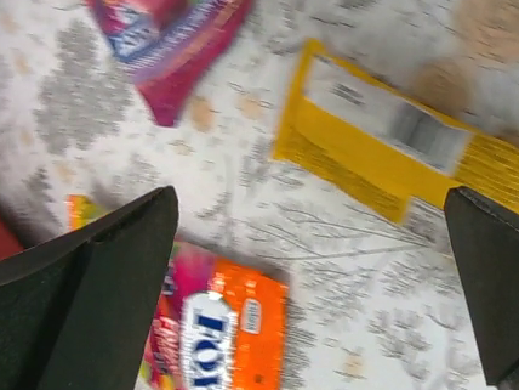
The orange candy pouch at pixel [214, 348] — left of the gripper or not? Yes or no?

yes

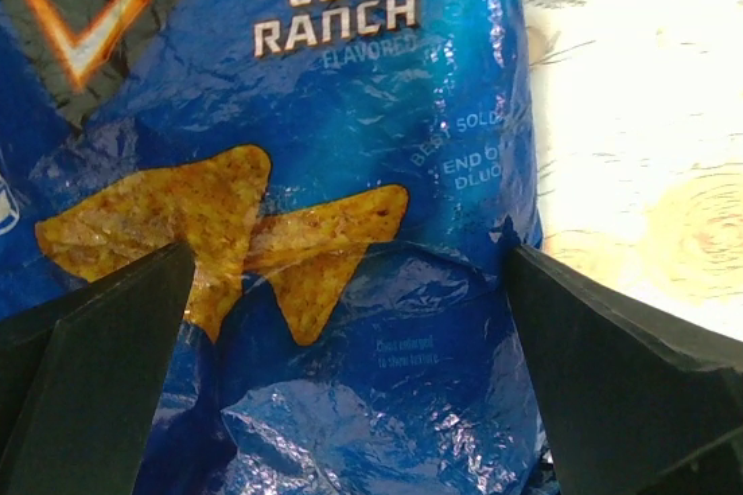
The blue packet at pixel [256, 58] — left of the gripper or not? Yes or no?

yes

